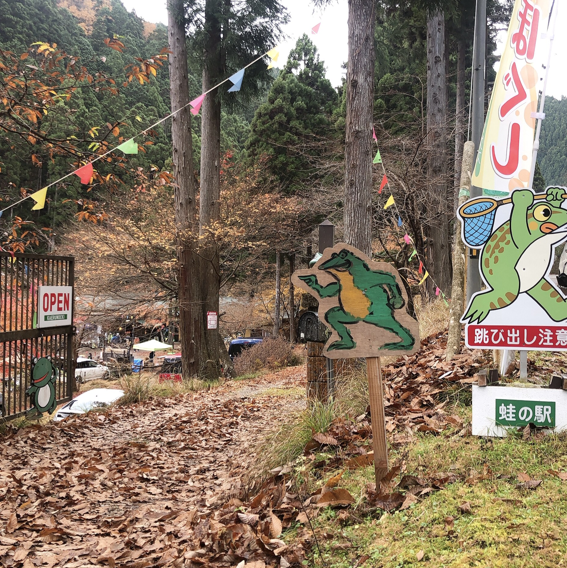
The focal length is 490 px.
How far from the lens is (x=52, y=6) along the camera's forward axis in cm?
3056

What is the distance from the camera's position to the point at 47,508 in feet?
12.9

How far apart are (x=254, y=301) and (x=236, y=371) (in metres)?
11.7

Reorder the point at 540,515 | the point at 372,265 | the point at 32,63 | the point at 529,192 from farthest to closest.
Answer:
1. the point at 32,63
2. the point at 529,192
3. the point at 372,265
4. the point at 540,515

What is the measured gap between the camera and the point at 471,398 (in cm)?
459

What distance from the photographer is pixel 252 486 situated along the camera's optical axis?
3.77 meters

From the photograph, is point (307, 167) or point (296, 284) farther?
point (307, 167)

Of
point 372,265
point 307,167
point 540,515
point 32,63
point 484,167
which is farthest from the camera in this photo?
point 307,167

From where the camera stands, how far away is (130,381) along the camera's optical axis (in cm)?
951

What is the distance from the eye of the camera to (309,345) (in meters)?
6.04

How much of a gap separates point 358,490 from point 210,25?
13896 millimetres

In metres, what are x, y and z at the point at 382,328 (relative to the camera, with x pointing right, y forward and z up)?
(0.64, 3.19, -0.29)

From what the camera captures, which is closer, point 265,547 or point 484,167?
point 265,547

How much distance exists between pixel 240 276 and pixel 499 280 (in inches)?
859

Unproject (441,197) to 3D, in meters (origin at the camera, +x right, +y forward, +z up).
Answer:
(3.94, 12.40, 2.16)

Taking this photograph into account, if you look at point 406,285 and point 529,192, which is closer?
point 529,192

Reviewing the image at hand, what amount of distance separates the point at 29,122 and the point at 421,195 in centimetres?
900

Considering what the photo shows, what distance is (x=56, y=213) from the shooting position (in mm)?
26513

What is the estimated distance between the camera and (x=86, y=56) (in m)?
29.5

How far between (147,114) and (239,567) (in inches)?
1036

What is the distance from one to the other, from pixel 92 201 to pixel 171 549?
4.91 m

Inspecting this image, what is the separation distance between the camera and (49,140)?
226 inches

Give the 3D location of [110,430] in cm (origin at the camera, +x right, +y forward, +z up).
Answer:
(-236, 673, -200)
